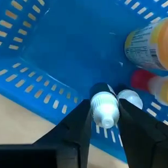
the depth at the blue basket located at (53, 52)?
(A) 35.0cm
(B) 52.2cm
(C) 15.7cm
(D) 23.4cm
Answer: (C)
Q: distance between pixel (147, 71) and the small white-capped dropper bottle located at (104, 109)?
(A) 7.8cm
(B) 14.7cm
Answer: (A)
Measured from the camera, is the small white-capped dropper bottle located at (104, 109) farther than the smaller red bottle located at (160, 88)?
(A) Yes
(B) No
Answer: (B)
